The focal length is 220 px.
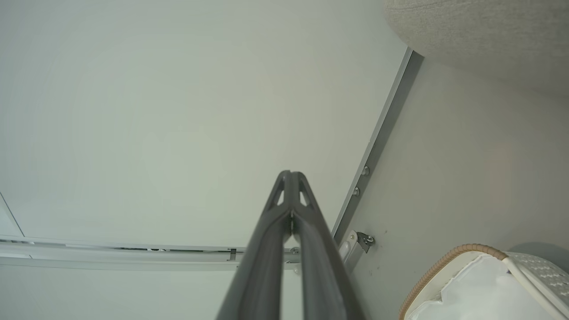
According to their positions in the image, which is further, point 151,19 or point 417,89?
point 417,89

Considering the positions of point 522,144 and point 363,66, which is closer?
point 522,144

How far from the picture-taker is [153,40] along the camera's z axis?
0.510m

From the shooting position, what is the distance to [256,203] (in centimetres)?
79.6

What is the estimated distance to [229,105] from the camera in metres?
0.611

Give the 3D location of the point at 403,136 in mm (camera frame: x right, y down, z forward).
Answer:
(375, -72, 682)

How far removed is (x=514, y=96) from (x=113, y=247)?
1240mm

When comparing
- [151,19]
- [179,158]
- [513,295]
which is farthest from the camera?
[179,158]

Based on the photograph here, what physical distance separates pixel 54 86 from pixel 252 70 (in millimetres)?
499

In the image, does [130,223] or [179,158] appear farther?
[130,223]

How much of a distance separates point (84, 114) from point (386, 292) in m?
1.020

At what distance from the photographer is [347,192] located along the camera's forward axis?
82.5cm

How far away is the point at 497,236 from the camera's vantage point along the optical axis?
0.404 meters

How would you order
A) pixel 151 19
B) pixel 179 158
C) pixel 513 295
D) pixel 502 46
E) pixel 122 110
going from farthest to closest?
pixel 179 158, pixel 122 110, pixel 151 19, pixel 513 295, pixel 502 46

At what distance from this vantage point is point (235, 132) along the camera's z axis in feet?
2.143

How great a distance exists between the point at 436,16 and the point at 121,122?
70.9 cm

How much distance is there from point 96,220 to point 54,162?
241 millimetres

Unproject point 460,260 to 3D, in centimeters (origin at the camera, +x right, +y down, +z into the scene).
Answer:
(28.7, 16.5, 34.5)

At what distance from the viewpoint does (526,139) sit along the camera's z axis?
373 mm

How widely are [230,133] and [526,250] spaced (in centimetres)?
69.2

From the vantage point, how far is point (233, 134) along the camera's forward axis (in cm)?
65.5

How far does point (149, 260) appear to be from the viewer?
760mm

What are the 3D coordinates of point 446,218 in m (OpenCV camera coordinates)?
(0.388, 0.141, 0.512)
